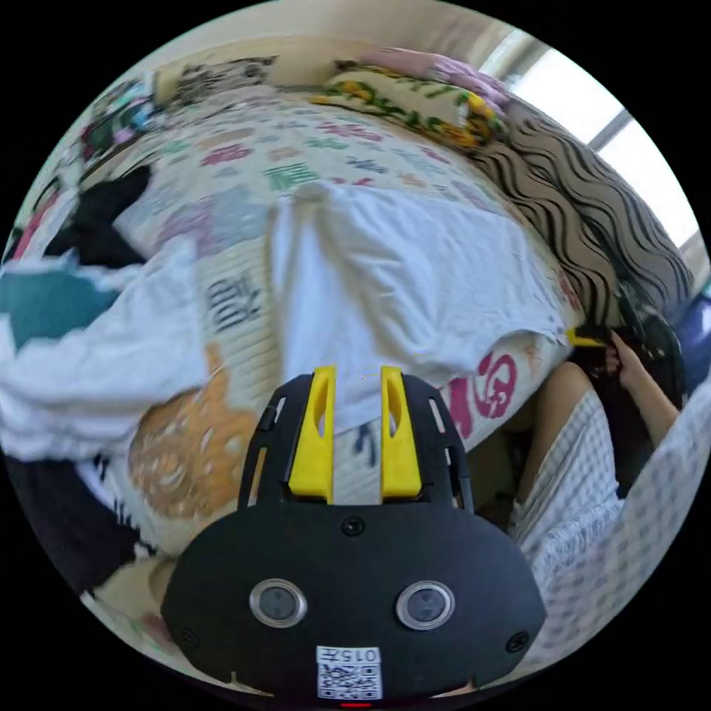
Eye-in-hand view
Q: Need depth of the spot at pixel (310,472) from the camera.
A: I'd say 65 millimetres.
Q: quick check: the spot at pixel (374,177) or the spot at pixel (511,212) closer to cam?
A: the spot at pixel (374,177)
Q: Roughly how far is the spot at pixel (511,212) from the spot at pixel (224,383) in the actual scene?
A: approx 873 millimetres
Q: Measure how far the spot at pixel (219,262) and the spot at pixel (374,177) are from each other.
A: About 308 millimetres.
Q: Does the spot at pixel (493,285) or the spot at pixel (219,262) sit farther from the camera?
A: I'd go with the spot at pixel (493,285).
Q: Distance of the spot at pixel (224,383) from the lens?
A: Close to 169 millimetres.
Q: How far is the spot at pixel (255,369) from me, looking through this camera?
A: 177 millimetres from the camera.
